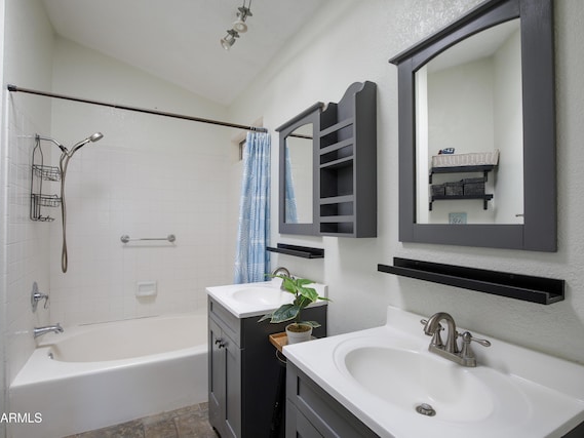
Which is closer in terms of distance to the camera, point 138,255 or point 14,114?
point 14,114

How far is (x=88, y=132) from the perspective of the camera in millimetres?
2639

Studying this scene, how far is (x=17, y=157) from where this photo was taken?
1.74 m

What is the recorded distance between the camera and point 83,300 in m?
2.60

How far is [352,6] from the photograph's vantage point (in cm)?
147

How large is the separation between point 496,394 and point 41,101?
312 centimetres

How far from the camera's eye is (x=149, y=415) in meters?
1.93

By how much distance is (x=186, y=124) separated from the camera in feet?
9.97

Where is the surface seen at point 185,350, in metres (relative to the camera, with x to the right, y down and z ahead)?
(-0.76, 0.93, 2.07)

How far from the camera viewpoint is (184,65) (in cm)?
266

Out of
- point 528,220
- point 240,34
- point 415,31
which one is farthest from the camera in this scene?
point 240,34

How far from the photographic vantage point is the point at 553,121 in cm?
74

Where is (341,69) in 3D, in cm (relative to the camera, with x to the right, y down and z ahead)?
(27, -81, 155)

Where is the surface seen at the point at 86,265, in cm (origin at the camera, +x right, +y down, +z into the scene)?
(-184, 42, 263)

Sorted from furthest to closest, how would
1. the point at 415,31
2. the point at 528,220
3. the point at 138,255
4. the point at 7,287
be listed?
the point at 138,255
the point at 7,287
the point at 415,31
the point at 528,220

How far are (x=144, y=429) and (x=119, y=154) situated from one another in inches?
88.9

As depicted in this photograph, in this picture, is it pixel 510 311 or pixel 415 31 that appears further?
pixel 415 31

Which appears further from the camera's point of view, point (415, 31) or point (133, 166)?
point (133, 166)

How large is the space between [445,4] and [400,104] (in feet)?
1.17

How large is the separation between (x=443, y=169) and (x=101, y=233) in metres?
2.85

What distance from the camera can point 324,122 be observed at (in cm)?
153

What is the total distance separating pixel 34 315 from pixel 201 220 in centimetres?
151

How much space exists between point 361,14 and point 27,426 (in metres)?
2.85
